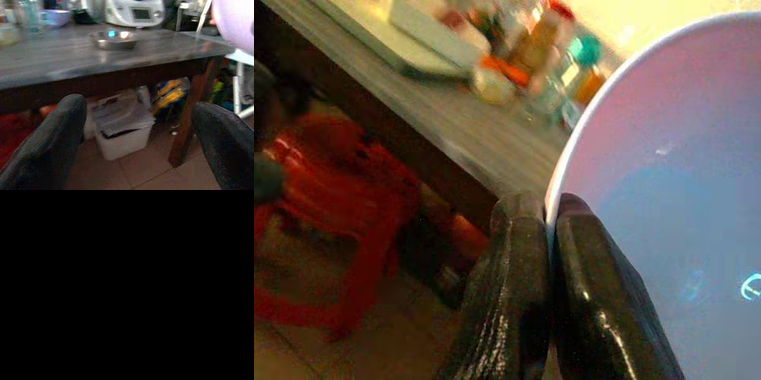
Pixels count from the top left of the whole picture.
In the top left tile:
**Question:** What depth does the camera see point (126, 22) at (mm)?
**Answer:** 758 millimetres

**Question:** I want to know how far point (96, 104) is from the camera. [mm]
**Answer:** 975 millimetres

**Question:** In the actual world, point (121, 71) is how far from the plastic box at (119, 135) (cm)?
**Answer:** 58.4 centimetres

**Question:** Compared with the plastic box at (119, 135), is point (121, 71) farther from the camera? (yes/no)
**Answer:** No

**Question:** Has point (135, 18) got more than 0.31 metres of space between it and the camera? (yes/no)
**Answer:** Yes

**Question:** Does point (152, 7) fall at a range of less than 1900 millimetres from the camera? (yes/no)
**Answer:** Yes

